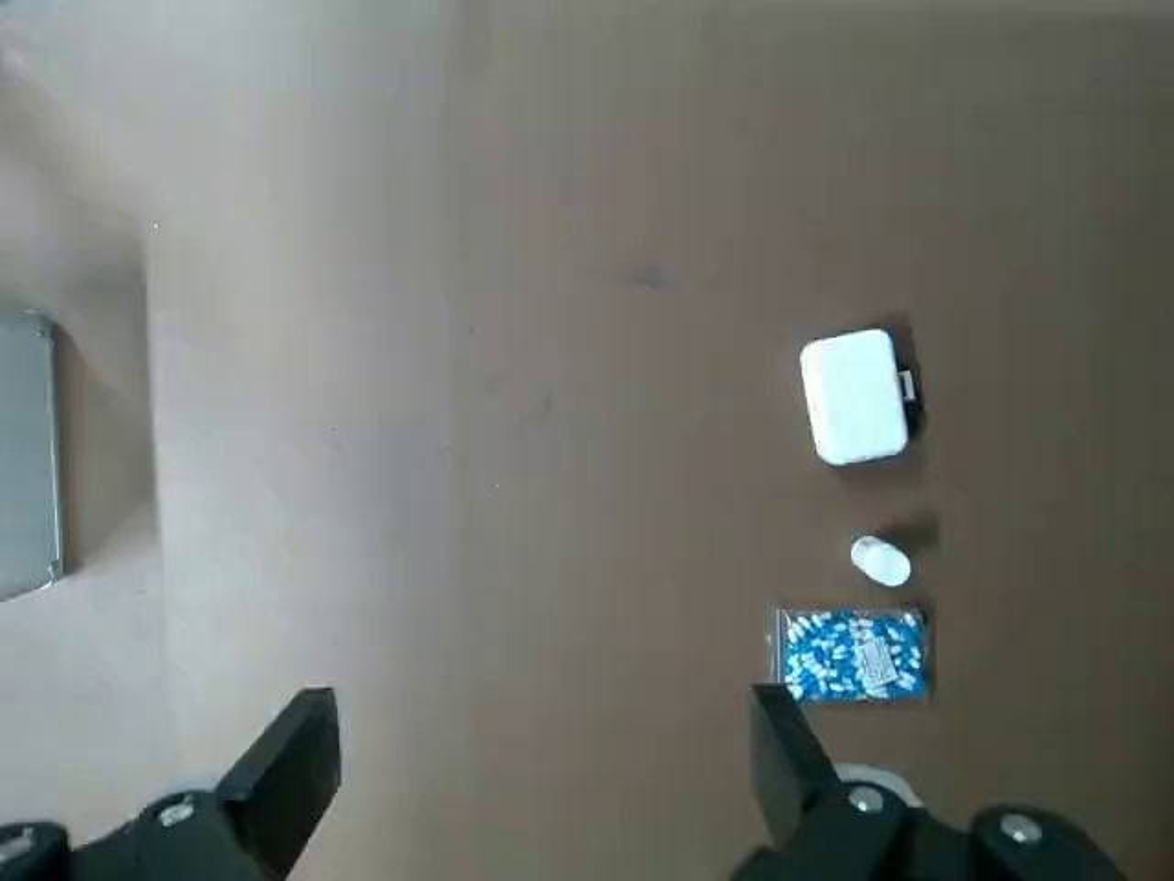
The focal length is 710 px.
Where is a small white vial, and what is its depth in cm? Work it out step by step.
Pixel: (886, 564)
Edge pixels: (853, 542), (907, 578)
Span in the image = √((907 - 853)² + (578 - 542)²) = 65 px
True span ≈ 5.6 cm
Distance = focal length × true span / span in the image = 710 × 5.6 / 65 = 61.2 cm
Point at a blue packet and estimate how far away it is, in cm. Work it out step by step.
Pixel: (837, 656)
Edge pixels: (775, 655), (927, 655)
Span in the image = 927 - 775 = 152 px
True span ≈ 13.8 cm
Distance = focal length × true span / span in the image = 710 × 13.8 / 152 = 64.5 cm
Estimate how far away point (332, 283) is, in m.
0.636
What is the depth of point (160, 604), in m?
0.661
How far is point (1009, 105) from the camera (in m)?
0.615
